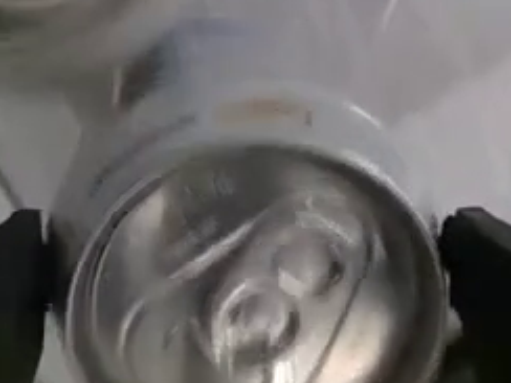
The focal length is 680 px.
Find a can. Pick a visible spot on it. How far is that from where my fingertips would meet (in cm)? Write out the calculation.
Where the fingertips would meet: pixel (255, 236), depth ≈ 10.9 cm
Can: pixel (254, 294), depth ≈ 9.1 cm
Forward = object depth - fingertip depth = 9.1 - 10.9 = -1.8 cm
Right of the fingertips ≈ -0.2 cm
Down from the fingertips ≈ 0.5 cm
Total distance = sqrt(forward^2 + right^2 + down^2) = sqrt((-1.8)^2 + (-0.2)^2 + 0.5^2) = 1.9 cm
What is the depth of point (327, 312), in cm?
9.4
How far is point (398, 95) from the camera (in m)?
0.225
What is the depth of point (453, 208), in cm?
23.4
